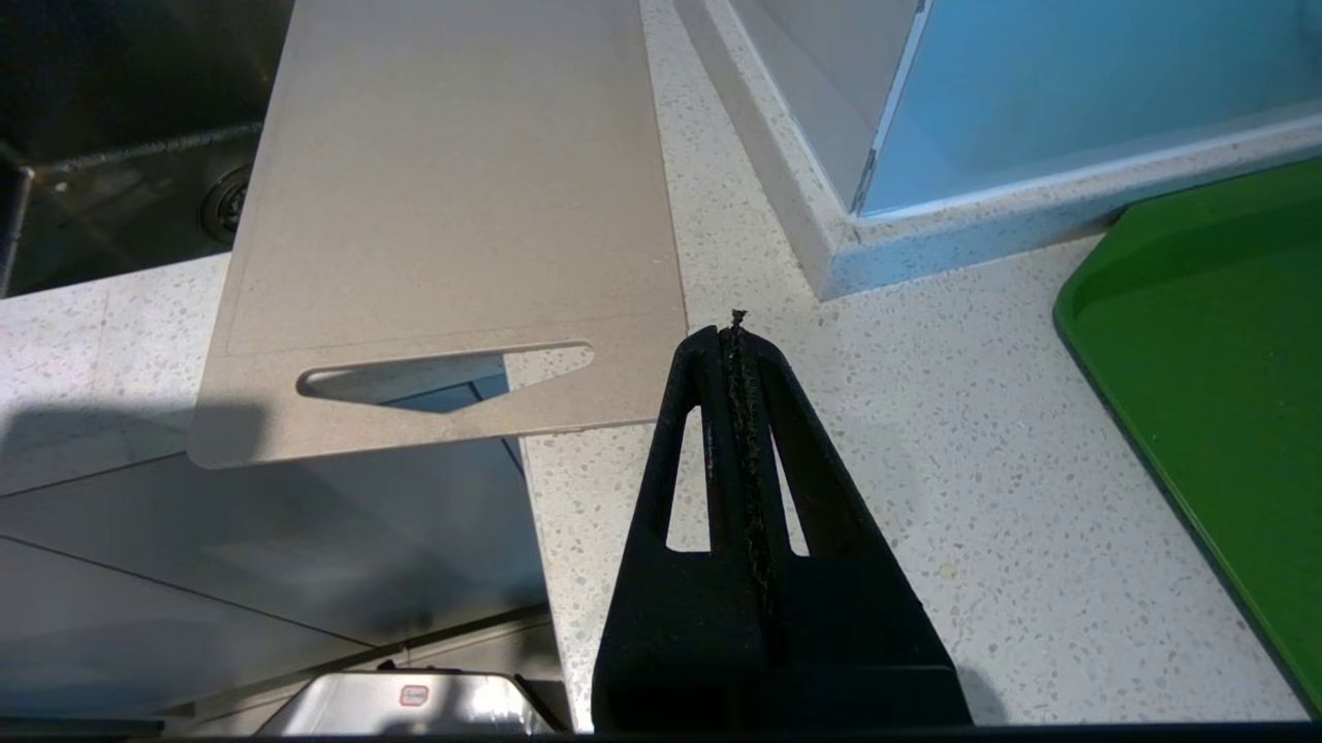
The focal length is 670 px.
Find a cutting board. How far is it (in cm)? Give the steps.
Position in the image: (445, 206)
Opposite edges: (241, 233), (672, 233)
Size in the image = 672 - 241 = 431 px
Actual size ~ 26.0 cm
Depth = focal length * actual size / size in the image = 670 * 26.0 / 431 = 40.4 cm
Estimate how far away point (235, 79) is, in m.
0.693
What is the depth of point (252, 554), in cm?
57.7
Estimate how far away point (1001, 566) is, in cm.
30.4
